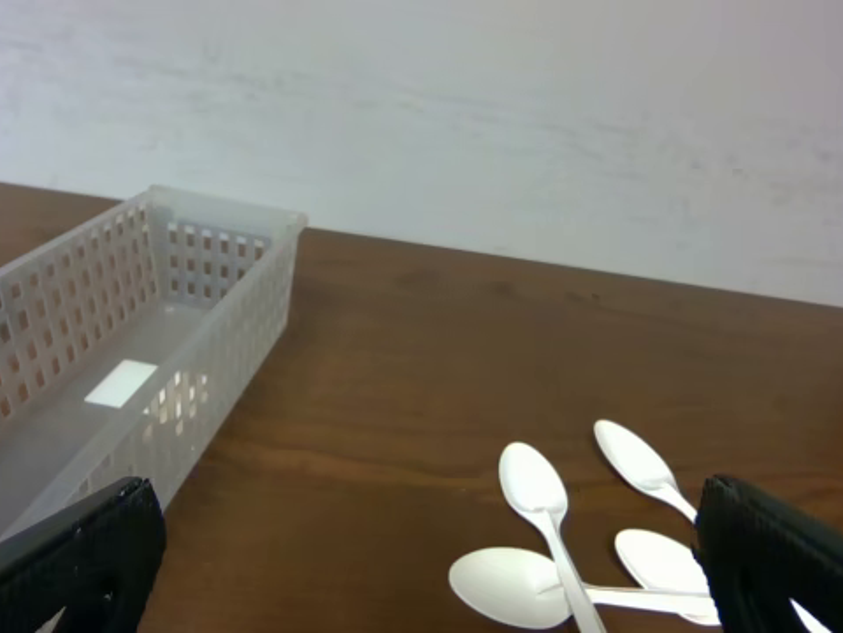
Relative to my fingers, the spoon at [534, 491] is on my right.
In this image, the depth of the spoon at [534, 491] is roughly 34 cm.
